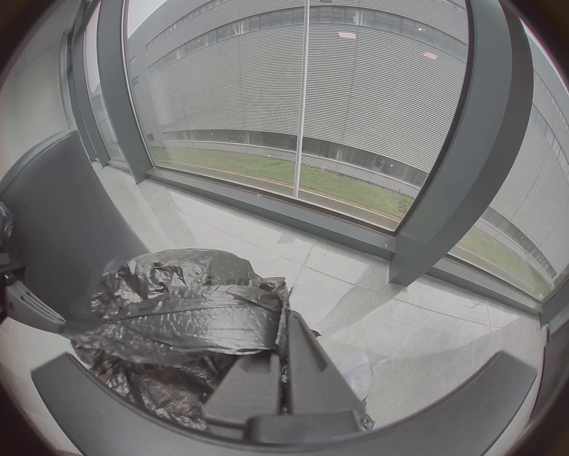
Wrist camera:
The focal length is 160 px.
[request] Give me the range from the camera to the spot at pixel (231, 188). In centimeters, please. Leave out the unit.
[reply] 63
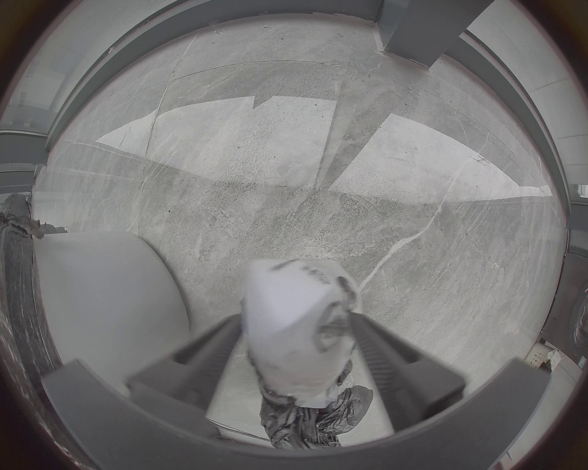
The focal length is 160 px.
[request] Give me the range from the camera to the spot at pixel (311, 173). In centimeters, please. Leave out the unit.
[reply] 27
